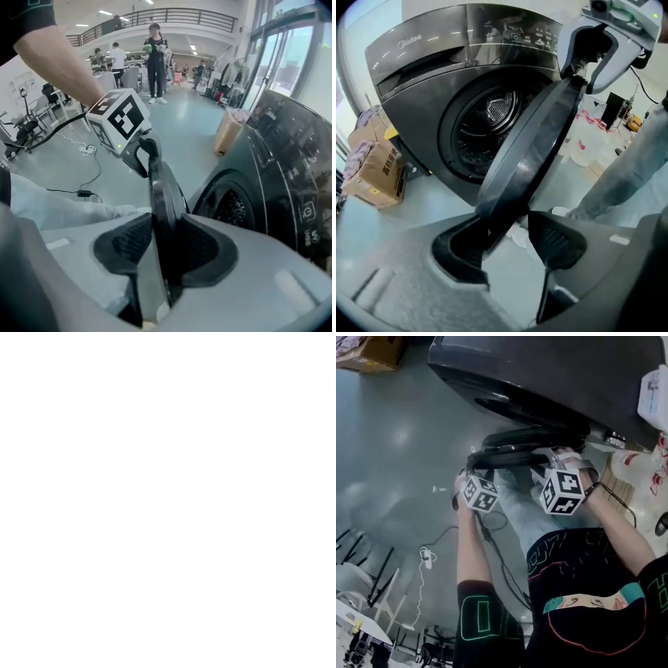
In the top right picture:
A string stretched from the surface at 433,113 to the surface at 478,78 would measure 4.7 inches.
The estimated depth of the surface at 424,164 from the camera is 10.7 inches.
The distance from the camera to the surface at 471,81 comes out to 6.1 inches.
Between the surface at 433,113 and the surface at 446,142, the lens is nearest to the surface at 433,113.
The surface at 451,169 appears at a camera distance of 13.3 inches.
From the viewpoint of this photo, the surface at 478,78 is 6.2 inches away.
Measured from the camera, the surface at 524,242 is 20.0 inches away.
The distance from the surface at 524,242 to the surface at 471,81 is 29.8 inches.
